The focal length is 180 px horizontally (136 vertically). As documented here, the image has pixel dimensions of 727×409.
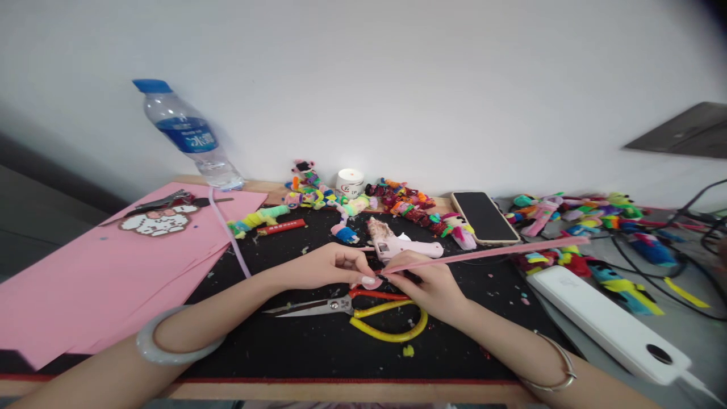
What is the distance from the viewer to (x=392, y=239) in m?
0.296

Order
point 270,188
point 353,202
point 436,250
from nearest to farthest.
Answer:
1. point 436,250
2. point 353,202
3. point 270,188

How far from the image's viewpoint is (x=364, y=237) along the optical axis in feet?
1.062

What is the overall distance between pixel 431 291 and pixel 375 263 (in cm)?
10.9

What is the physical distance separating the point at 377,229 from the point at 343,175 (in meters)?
0.156

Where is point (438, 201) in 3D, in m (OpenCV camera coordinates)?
(0.182, -0.013, 0.434)

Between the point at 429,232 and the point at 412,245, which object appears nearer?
the point at 412,245

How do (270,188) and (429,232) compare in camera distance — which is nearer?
(429,232)

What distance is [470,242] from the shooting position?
0.315 meters

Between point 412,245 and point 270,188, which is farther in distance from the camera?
point 270,188

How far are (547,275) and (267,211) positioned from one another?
472 millimetres

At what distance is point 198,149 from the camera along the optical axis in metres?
0.278

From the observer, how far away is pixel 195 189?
36.1 cm

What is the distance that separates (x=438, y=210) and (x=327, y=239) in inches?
10.40

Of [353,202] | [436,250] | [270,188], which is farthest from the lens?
[270,188]

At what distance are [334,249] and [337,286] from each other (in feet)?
0.264

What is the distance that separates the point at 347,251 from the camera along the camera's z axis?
0.233 metres

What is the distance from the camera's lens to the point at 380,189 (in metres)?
0.348

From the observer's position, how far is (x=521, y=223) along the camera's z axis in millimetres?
389

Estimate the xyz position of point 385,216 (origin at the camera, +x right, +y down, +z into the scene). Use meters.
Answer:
(0.046, 0.031, 0.370)

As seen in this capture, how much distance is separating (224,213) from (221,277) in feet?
0.494

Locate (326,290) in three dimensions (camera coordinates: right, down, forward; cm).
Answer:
(-5.2, 15.9, 25.2)

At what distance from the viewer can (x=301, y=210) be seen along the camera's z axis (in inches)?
13.94
